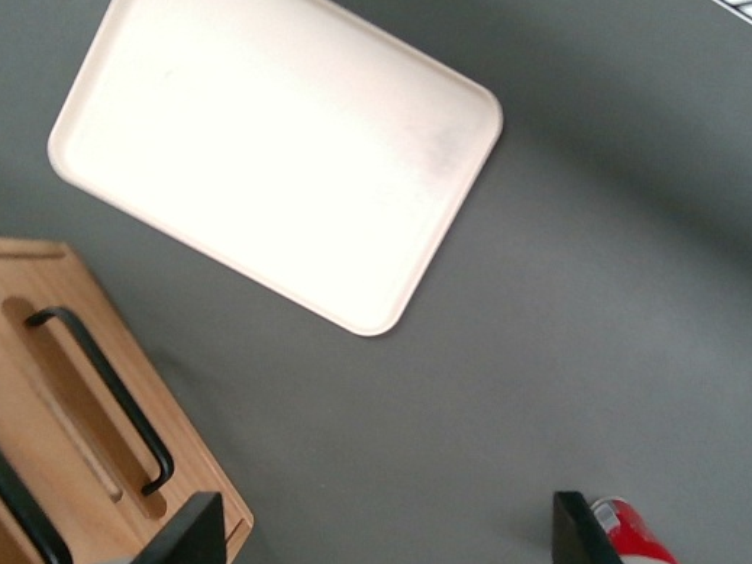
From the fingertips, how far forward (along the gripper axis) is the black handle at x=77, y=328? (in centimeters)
27.8
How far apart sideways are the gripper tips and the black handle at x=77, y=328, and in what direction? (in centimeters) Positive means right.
-25.7
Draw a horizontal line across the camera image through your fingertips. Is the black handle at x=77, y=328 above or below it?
above
